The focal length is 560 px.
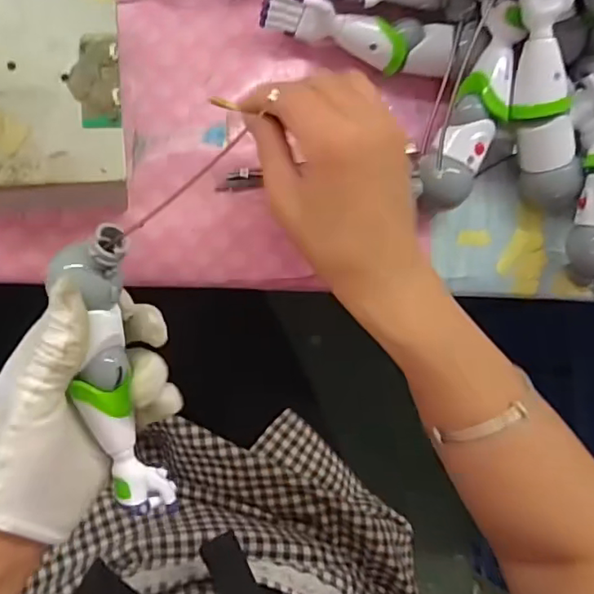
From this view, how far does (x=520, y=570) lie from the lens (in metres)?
0.345

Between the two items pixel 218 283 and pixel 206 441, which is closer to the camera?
pixel 218 283

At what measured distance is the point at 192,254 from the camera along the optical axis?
339 millimetres

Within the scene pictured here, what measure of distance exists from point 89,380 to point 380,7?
311 mm

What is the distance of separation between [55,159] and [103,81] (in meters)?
0.049

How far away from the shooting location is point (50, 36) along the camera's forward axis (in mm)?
275

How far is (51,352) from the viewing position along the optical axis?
23.7 centimetres

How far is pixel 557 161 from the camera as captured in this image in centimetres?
37.3

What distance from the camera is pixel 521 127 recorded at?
1.213 ft

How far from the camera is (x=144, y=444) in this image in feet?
1.661

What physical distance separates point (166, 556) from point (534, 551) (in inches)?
9.32

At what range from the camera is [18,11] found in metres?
0.272

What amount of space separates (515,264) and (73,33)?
1.015 ft

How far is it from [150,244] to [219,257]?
0.143ft

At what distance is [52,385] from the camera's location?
0.241 meters

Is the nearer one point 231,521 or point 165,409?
point 165,409

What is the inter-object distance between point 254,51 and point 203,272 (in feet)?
0.496

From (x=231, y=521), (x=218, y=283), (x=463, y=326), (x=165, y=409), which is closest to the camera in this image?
(x=165, y=409)

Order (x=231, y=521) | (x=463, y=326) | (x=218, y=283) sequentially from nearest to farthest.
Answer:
(x=463, y=326), (x=218, y=283), (x=231, y=521)

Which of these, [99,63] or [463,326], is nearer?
[99,63]

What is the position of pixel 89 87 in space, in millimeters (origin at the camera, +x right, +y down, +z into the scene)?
(-109, -110, 276)

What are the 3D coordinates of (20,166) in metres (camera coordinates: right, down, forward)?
(-0.141, -0.067, 0.265)

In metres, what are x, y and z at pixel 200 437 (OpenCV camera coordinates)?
(-0.081, 0.113, 0.460)
